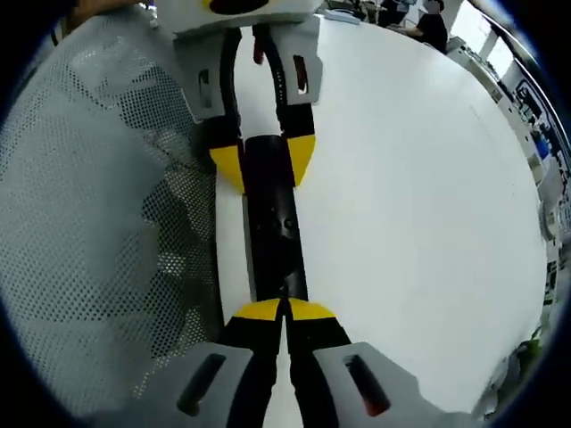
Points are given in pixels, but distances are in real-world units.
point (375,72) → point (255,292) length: 37 cm
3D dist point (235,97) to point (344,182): 12 cm
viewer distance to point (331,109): 19 cm
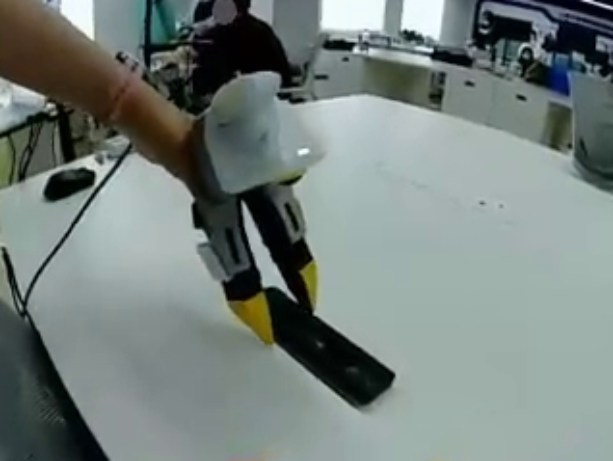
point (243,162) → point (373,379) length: 18 cm
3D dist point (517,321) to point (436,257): 13 cm
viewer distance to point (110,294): 40 cm
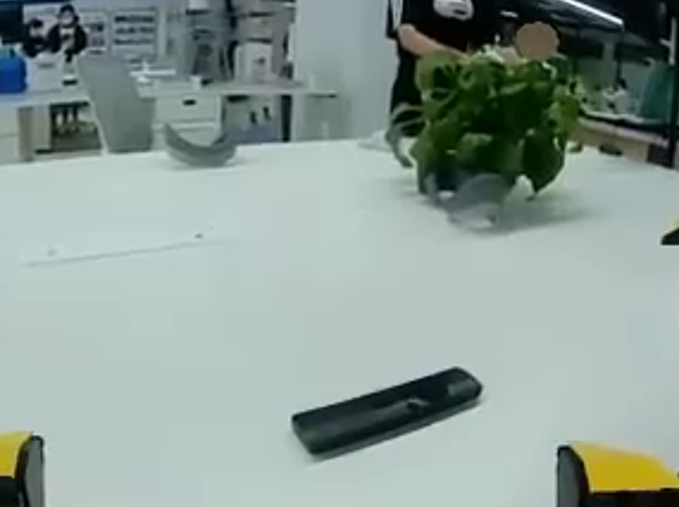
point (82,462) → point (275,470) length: 13 cm
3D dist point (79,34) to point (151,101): 275 cm
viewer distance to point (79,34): 431 cm
